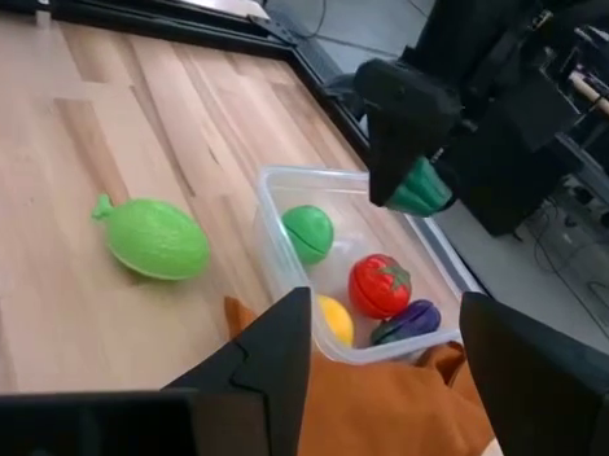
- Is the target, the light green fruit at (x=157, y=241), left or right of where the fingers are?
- Easy: left.
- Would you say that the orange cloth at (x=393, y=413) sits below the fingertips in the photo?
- Yes.
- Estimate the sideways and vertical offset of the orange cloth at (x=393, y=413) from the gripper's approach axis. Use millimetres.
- To line the gripper up with the orange cloth at (x=393, y=413) in its own frame, it should move 19 millimetres to the right and 128 millimetres down.
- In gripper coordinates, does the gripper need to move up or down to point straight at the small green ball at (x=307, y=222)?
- To aim directly at the small green ball at (x=307, y=222), the end effector must shift, in its own frame, down.
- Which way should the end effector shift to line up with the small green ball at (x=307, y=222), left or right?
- Hmm, left.
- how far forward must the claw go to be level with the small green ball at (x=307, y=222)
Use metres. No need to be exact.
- Still 0.23 metres.
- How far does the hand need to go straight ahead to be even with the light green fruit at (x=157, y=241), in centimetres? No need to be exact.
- About 16 centimetres along the axis.
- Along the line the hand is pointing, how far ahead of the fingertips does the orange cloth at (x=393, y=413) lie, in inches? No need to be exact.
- 4 inches.
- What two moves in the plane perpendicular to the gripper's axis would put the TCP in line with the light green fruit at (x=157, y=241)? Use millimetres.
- It's 134 millimetres to the left and 45 millimetres down in the gripper's frame.
